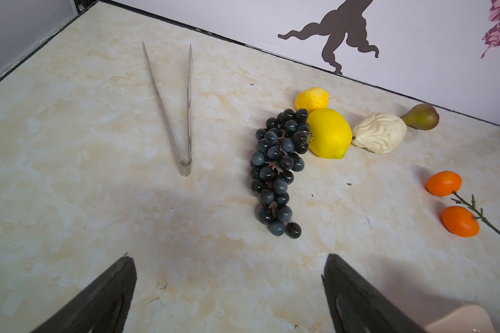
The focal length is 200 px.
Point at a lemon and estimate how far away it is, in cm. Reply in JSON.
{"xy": [331, 131], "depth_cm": 29.3}
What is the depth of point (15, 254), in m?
0.19
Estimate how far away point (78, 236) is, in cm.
20.5
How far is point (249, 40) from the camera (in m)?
0.50
